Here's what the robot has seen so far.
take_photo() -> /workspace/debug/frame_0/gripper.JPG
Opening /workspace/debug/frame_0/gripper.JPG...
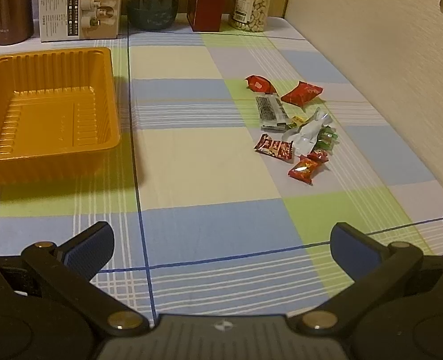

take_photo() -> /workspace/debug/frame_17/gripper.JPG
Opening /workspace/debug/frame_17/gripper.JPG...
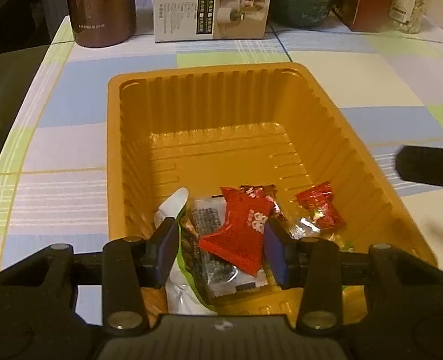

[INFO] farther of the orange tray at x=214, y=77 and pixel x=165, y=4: Pixel x=165, y=4.
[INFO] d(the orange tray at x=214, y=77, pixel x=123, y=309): 292mm.
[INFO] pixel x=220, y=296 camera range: 240mm.
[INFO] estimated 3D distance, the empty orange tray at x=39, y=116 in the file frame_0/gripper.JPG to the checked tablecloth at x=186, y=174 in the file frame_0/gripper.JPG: 255mm.
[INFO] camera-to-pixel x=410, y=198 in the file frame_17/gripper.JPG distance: 309mm.
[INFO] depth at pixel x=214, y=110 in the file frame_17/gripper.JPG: 349mm.
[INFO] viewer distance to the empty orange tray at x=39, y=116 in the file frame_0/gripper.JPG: 455mm.
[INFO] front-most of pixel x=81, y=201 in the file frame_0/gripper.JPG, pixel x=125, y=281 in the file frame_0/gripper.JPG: Pixel x=125, y=281 in the file frame_0/gripper.JPG.
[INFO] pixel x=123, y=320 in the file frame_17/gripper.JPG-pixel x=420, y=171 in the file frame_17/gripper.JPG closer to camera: Pixel x=123, y=320 in the file frame_17/gripper.JPG.
